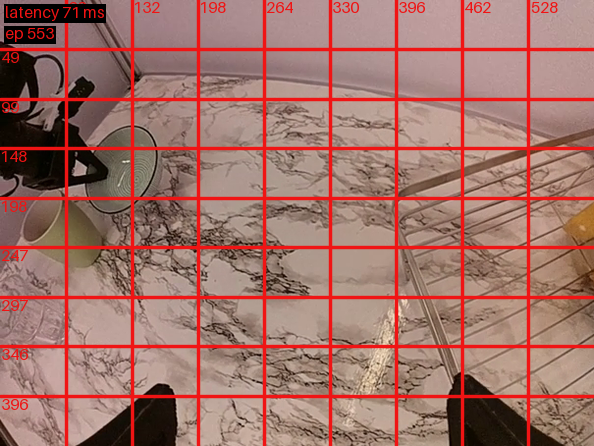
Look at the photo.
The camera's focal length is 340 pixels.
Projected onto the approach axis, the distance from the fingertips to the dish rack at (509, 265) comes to 20.8cm.
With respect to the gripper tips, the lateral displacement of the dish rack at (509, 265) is 21.9cm to the right.
